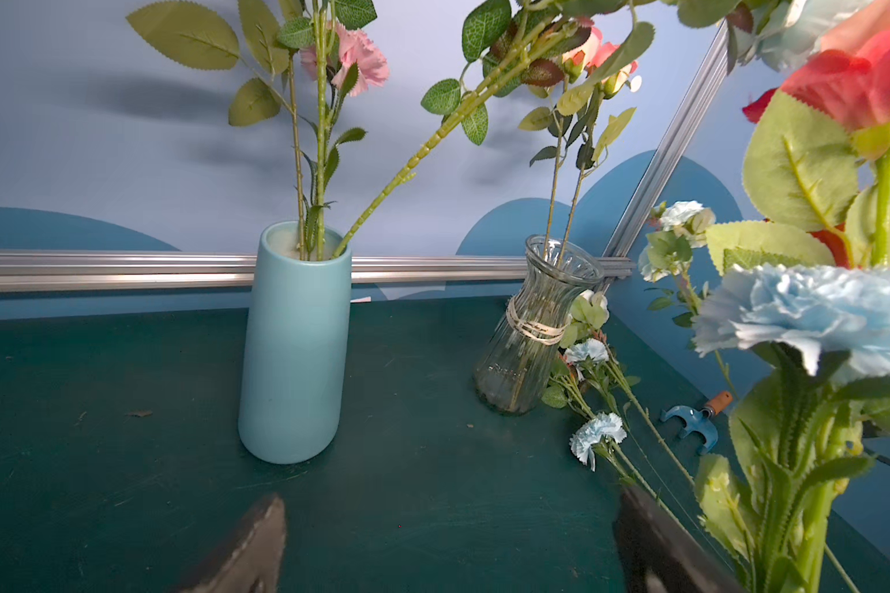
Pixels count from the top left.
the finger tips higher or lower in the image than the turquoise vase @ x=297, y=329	lower
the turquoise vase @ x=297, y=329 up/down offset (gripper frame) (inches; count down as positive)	3.4
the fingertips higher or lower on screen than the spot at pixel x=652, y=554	higher
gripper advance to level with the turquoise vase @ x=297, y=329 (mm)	190
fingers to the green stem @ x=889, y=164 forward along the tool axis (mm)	99
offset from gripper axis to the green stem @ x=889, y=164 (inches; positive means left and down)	-7.1, -2.1
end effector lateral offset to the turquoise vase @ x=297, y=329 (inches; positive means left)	4.7
